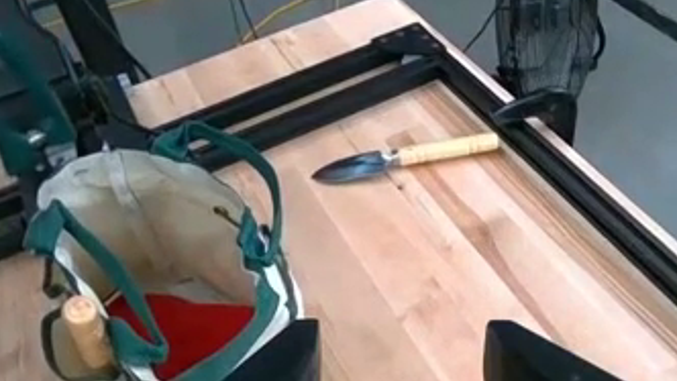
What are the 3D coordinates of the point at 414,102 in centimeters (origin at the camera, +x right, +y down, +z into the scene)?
(7.9, -8.9, 68.0)

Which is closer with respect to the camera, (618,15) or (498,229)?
(498,229)

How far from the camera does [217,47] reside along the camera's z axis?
2.343 m

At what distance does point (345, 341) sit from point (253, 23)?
2078 mm

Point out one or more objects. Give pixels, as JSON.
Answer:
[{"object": "wooden handle", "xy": [78, 333]}]

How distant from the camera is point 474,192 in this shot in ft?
1.920

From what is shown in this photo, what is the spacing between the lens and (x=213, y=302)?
19.49 inches

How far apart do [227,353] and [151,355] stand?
0.039 meters

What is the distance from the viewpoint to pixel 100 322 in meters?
0.348

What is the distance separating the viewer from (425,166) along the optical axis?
0.616 metres

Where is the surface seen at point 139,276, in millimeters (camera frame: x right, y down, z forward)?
(-153, 66, 507)

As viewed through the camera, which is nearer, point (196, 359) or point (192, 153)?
point (196, 359)

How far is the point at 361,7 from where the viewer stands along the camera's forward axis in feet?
2.673

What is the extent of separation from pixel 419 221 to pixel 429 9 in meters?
1.905

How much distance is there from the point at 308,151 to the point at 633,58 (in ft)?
5.704

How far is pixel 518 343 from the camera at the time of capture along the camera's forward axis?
9.2 cm

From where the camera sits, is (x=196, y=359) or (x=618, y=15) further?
(x=618, y=15)

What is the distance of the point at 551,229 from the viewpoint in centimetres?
54.6
